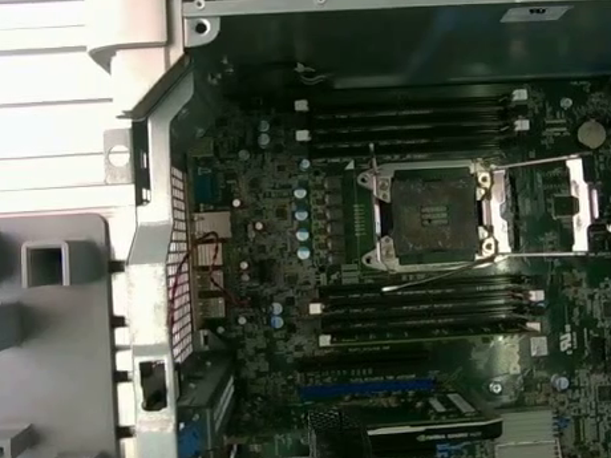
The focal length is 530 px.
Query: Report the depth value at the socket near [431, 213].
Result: ~36.2cm
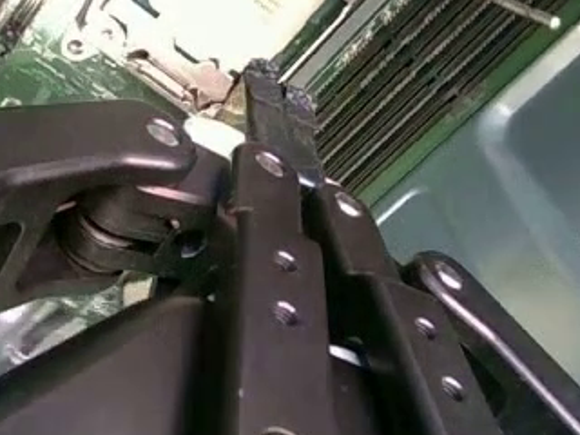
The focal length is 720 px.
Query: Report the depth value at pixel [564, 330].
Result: ~18.3cm
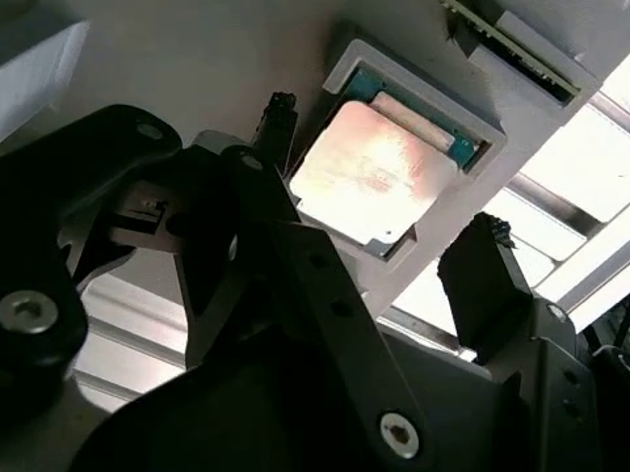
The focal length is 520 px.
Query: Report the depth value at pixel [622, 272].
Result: ~20.8cm
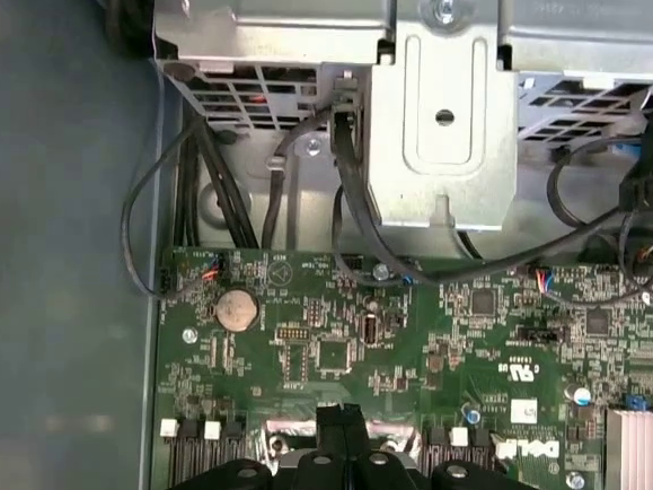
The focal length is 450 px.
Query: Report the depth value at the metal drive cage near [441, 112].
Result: ~14.8cm
